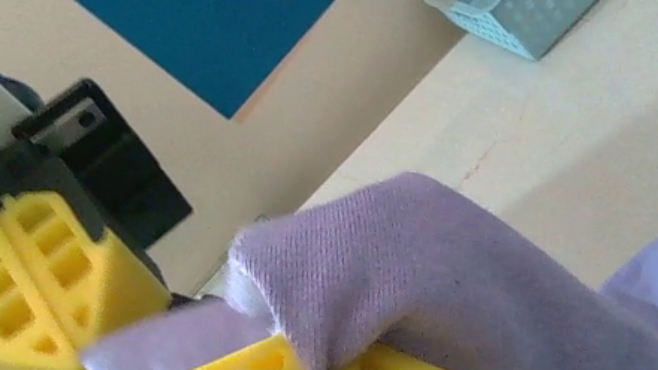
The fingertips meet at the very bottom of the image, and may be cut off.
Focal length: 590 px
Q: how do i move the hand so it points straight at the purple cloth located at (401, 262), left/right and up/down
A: 1.0 centimeters right, 2.1 centimeters up
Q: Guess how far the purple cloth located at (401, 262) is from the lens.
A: 8.2 centimeters
